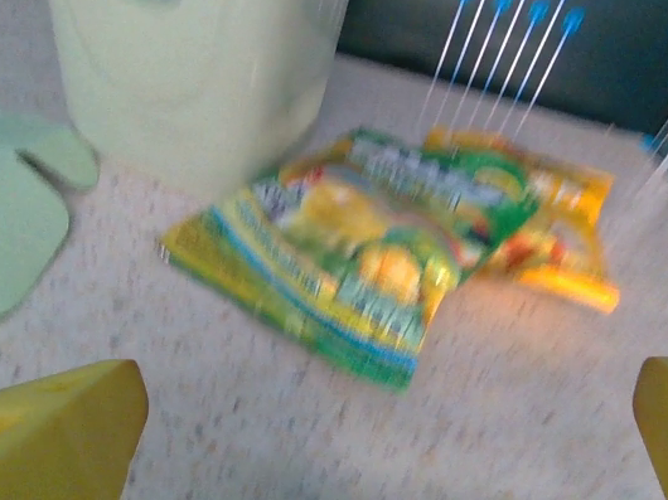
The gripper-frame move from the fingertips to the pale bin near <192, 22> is 0.082 metres left, 0.049 metres up and 0.152 metres forward.
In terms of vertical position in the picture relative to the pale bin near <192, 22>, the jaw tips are further down.
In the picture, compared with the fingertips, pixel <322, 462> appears lower.
